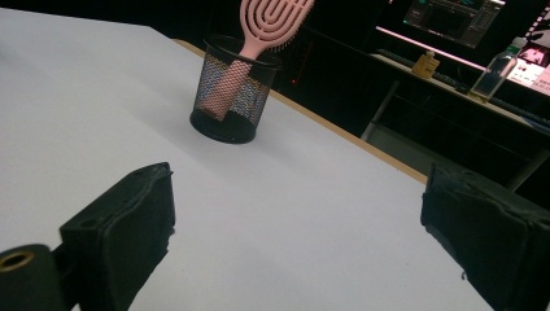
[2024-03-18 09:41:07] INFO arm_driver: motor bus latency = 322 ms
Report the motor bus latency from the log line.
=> 322 ms
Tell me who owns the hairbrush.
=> The photo can't show that.
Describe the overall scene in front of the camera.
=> A white tabletop fills most of the tilted view, with a pink vented hairbrush standing in a black mesh holder near the far edge. Dark gripper fingers reach in from the left and right. In the dark background there are lit screens and a couple of bottles on a ledge.
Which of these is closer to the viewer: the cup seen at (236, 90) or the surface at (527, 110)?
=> Closer: the cup seen at (236, 90)
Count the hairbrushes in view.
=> One.
